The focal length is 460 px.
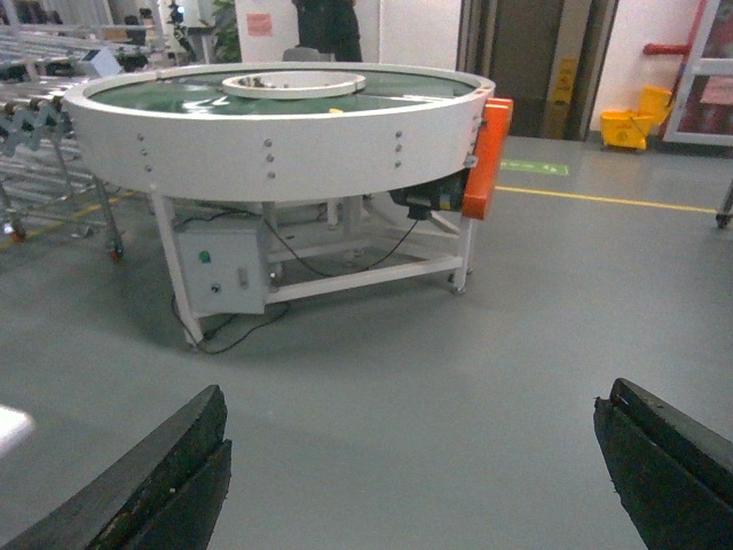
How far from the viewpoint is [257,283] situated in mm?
1557

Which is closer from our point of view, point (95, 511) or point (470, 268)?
point (95, 511)

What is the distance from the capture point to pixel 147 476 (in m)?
0.071

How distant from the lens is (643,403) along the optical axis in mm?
87

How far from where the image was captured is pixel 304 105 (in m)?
1.636

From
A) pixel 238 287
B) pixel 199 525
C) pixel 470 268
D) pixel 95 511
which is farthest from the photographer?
pixel 470 268

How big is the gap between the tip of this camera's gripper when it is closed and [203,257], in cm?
150.7

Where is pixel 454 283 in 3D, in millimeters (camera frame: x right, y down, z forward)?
(342, -15, 2040)

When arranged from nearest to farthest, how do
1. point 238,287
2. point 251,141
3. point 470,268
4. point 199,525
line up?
1. point 199,525
2. point 251,141
3. point 238,287
4. point 470,268

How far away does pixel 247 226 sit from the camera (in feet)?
4.894

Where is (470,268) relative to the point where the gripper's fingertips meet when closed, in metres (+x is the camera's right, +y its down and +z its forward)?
(0.444, -0.111, 2.139)

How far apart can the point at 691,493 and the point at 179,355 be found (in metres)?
1.767

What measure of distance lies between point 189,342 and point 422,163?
1.036 meters

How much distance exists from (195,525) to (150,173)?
145.9 cm

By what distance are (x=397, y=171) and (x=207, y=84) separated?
3.863 feet

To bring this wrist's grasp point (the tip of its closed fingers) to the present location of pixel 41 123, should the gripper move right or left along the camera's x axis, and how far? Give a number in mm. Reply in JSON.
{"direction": "left", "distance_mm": 1361}

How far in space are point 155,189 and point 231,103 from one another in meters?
0.504

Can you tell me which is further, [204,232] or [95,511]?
[204,232]

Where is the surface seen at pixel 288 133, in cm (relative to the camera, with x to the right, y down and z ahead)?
(-24.1, -42.0, 126.4)

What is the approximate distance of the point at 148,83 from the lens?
7.055 ft

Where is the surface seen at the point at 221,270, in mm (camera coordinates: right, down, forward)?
(-508, -52, 1521)

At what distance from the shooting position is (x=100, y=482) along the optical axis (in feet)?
0.227

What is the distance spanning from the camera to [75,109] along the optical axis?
1.428m

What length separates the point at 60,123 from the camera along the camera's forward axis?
1.939m

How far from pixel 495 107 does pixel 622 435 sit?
5.514 feet

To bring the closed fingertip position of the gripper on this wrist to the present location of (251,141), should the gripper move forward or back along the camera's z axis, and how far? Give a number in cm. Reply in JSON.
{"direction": "forward", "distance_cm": 116.1}

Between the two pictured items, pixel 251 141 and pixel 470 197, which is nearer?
pixel 251 141
